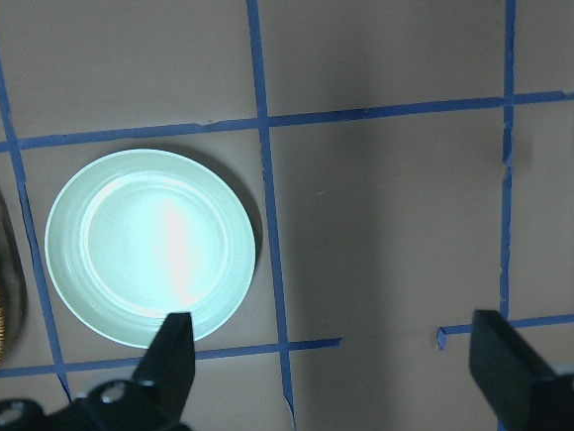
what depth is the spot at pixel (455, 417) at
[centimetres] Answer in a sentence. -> That's 52.0 cm.
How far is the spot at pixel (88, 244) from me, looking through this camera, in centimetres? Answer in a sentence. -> It's about 45.8 cm away.
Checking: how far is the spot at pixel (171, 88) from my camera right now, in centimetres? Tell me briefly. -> About 43.0 cm.
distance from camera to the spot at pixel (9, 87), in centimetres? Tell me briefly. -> Approximately 42.8 cm.
